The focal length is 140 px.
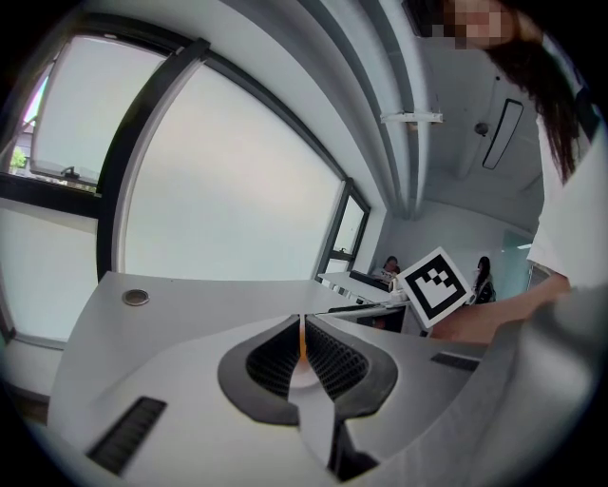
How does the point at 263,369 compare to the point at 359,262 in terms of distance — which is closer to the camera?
the point at 263,369

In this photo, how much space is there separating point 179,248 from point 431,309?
90.7 centimetres

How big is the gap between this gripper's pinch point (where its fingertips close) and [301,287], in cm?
56.8

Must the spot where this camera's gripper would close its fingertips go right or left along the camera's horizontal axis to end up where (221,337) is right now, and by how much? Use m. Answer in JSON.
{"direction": "left", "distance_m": 0.051}

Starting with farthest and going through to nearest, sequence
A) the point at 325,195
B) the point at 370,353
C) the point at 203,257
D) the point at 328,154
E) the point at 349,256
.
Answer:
the point at 349,256 > the point at 325,195 > the point at 328,154 > the point at 203,257 > the point at 370,353

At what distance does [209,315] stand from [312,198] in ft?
3.736

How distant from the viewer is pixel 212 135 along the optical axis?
0.549 metres

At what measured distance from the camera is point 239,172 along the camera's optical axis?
72.6 cm

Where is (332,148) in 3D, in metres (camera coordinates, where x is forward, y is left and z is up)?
(1.054, -0.243, 0.787)

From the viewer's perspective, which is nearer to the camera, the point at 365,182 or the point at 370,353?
the point at 370,353

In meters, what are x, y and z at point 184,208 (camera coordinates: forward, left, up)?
(0.574, 0.581, 0.170)

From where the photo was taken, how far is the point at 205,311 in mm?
279

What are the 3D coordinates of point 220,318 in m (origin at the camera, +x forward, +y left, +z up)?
(0.282, 0.190, -0.172)

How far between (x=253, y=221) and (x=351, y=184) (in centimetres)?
115.2

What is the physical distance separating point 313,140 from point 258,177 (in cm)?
53.3

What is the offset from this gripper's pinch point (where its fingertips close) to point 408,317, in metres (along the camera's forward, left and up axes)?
(0.024, -0.114, -0.032)

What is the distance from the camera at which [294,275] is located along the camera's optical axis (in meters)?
1.326

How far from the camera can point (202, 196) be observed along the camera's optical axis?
62.2 cm

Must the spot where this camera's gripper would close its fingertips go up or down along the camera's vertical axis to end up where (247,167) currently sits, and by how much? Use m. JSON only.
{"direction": "up", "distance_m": 0.495}

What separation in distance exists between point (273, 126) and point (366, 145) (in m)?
0.775

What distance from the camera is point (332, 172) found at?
1337 millimetres

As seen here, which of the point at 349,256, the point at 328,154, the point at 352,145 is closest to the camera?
the point at 352,145

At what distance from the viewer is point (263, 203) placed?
0.897 m

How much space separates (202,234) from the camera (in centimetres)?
67.4

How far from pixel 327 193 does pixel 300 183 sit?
38.3 cm

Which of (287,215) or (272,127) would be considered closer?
(272,127)

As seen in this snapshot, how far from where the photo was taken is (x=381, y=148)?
109.1 centimetres
